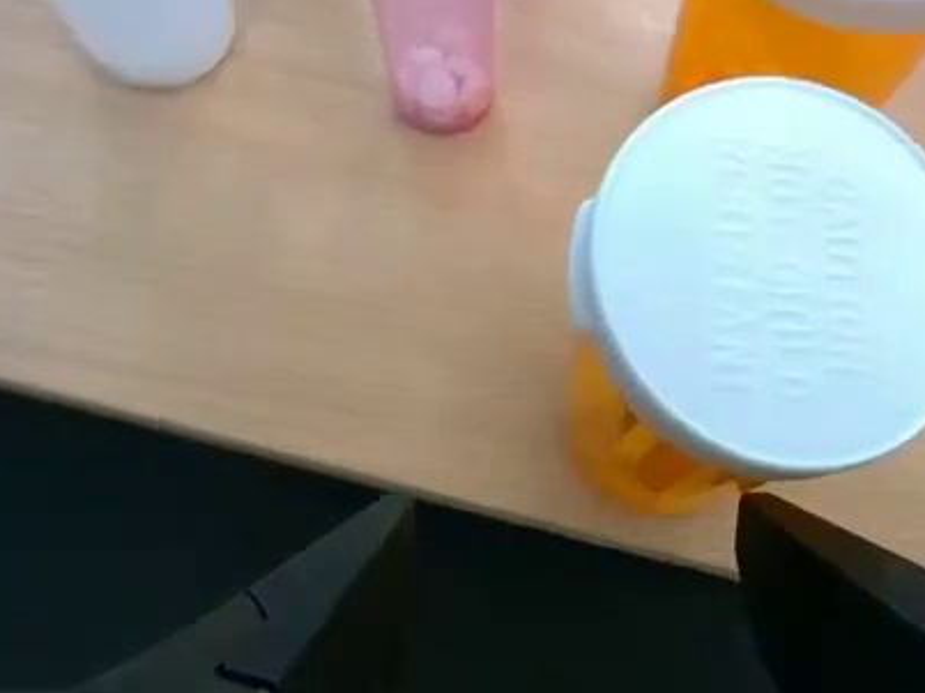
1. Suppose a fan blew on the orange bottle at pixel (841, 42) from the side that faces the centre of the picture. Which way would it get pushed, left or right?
right
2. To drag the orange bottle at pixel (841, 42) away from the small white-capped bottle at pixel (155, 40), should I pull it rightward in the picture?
yes
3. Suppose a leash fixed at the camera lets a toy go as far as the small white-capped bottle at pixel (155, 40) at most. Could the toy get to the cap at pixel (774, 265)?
yes
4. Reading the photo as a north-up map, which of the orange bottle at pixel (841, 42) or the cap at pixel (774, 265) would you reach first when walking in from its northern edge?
the orange bottle
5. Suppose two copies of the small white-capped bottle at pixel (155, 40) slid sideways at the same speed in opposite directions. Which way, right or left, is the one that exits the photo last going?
right
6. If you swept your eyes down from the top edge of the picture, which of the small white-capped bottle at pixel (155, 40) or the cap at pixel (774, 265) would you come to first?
the small white-capped bottle
